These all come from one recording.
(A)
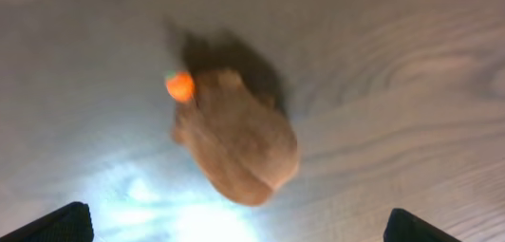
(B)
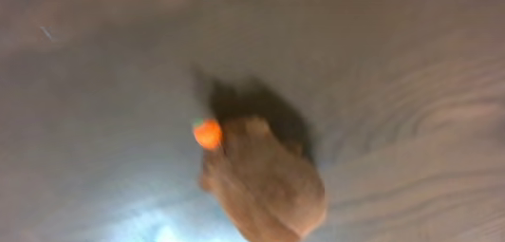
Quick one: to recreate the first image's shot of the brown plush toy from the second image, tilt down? yes
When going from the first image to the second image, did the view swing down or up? up
